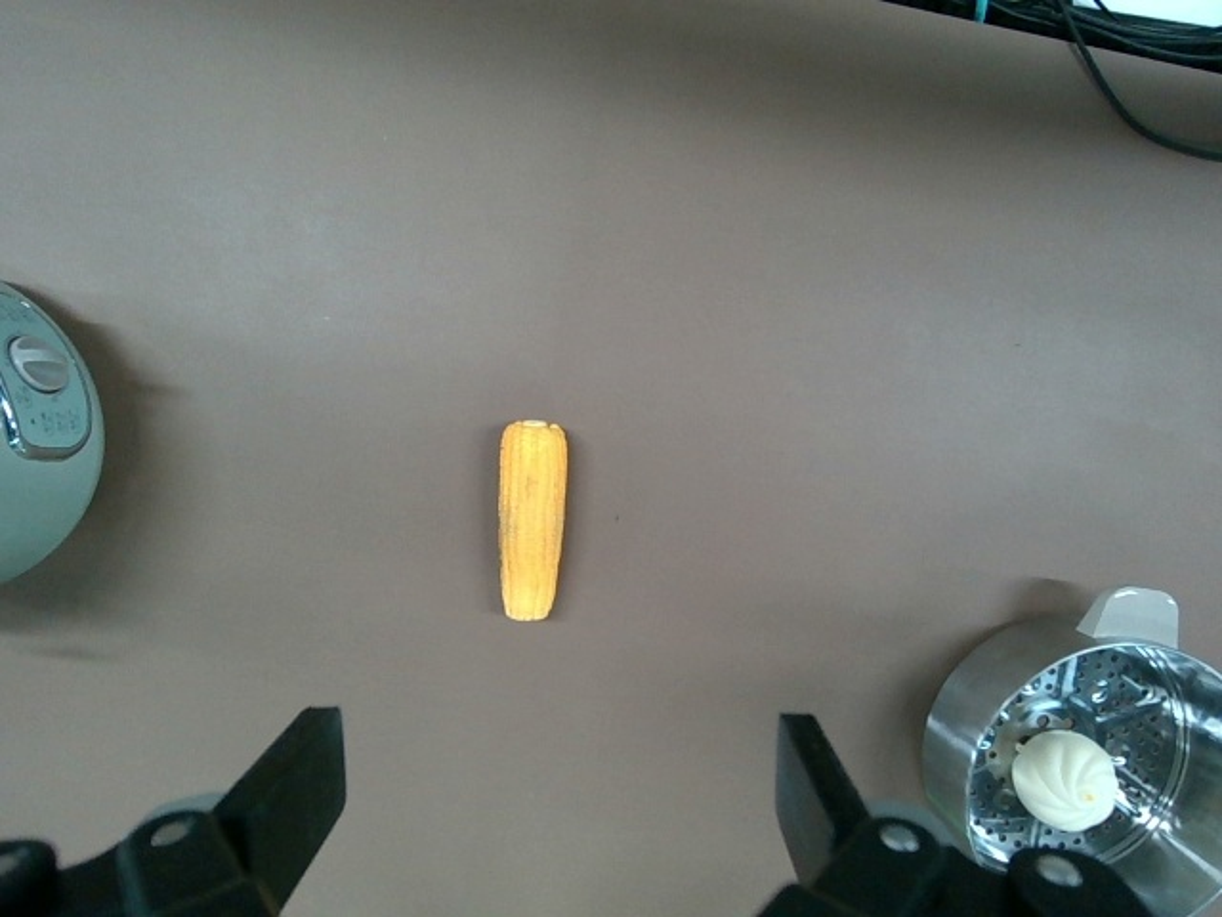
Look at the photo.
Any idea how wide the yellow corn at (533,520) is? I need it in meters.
My estimate is 0.049 m.
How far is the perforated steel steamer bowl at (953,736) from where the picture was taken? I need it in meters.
That's 0.583 m.
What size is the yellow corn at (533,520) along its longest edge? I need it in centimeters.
About 15.4 cm, I think.
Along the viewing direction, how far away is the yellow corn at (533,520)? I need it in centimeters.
The camera is 55.6 cm from the yellow corn at (533,520).
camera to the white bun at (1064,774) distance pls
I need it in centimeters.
I'd say 59.3 cm.
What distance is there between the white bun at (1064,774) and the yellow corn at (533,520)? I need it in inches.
My estimate is 18.7 in.
